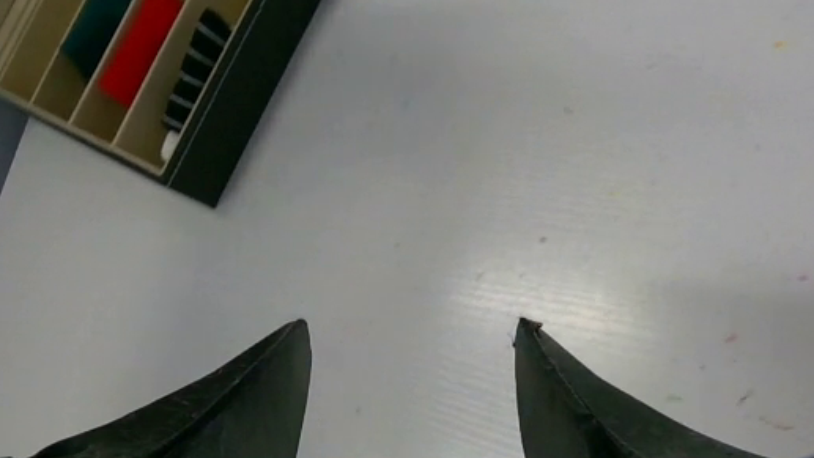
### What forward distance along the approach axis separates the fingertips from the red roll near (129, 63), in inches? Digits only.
12.3

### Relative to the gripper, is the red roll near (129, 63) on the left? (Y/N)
Y

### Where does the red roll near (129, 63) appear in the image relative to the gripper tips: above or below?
above

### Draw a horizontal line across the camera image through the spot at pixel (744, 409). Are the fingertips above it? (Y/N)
Y

